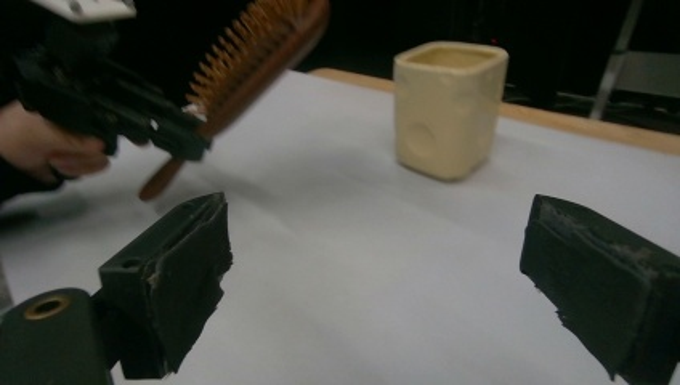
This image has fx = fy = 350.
the cup maximum length: 13.8cm
the cup width across: 9.5cm
spatial distance the cup at (449, 103) to the hairbrush at (255, 48): 16.0cm
